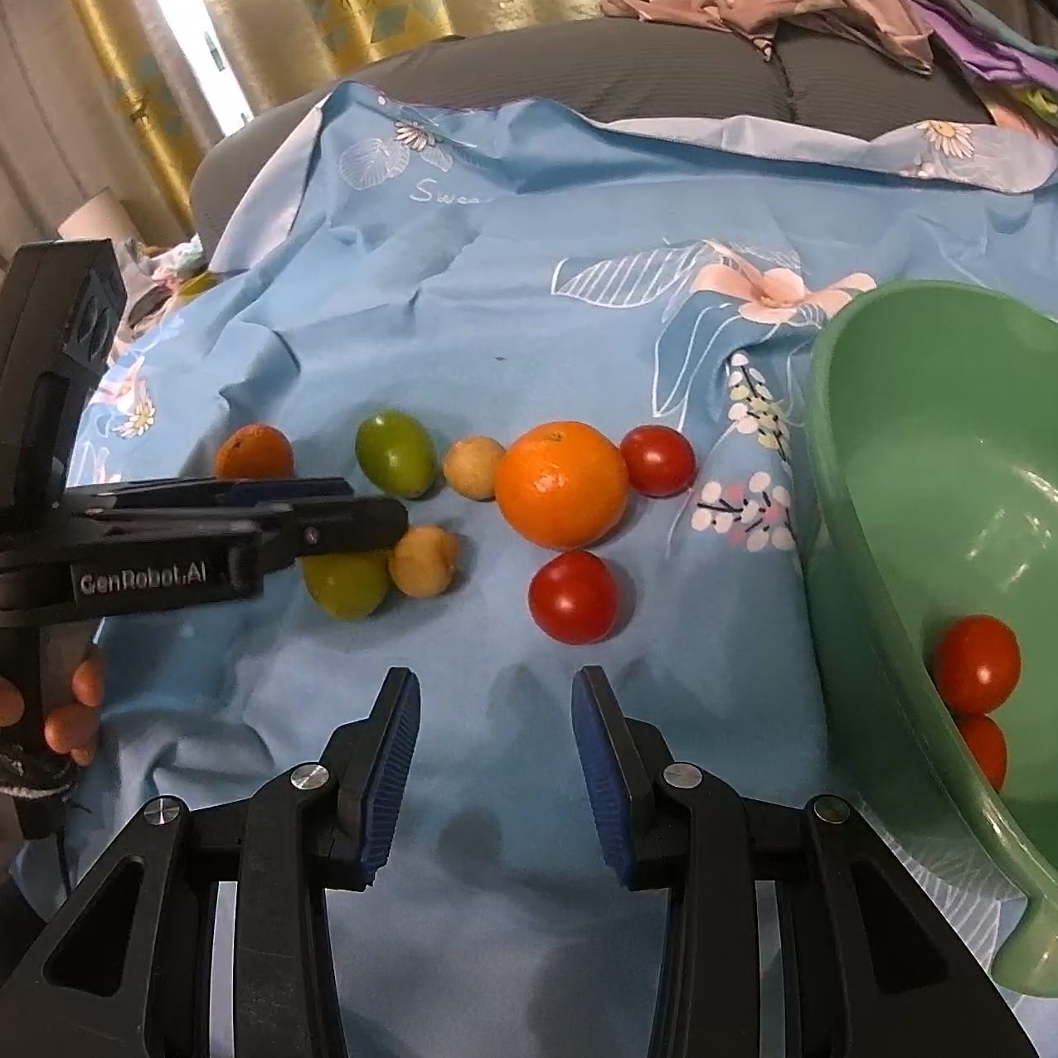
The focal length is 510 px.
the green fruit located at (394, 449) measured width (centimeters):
3.2
